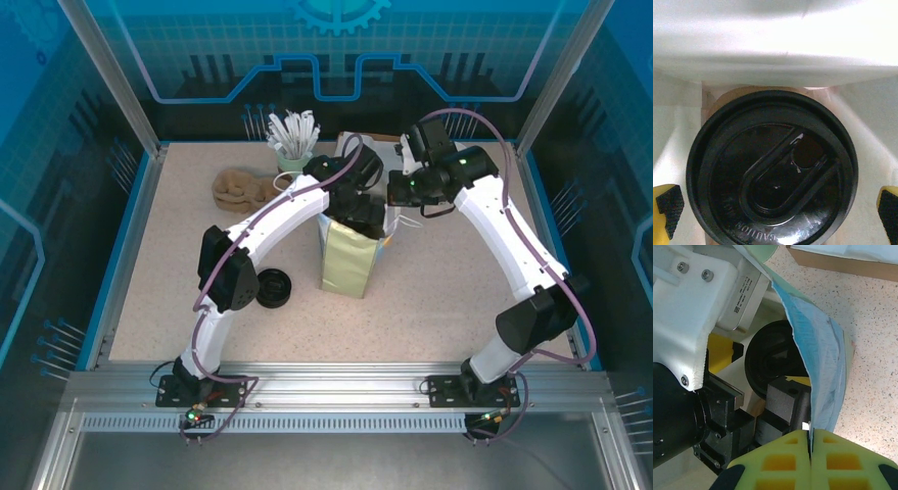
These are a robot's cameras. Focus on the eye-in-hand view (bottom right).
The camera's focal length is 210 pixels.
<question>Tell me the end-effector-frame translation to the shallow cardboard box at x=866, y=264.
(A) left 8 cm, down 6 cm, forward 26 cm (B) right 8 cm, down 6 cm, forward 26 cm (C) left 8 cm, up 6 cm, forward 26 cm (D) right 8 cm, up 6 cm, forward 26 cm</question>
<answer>(D)</answer>
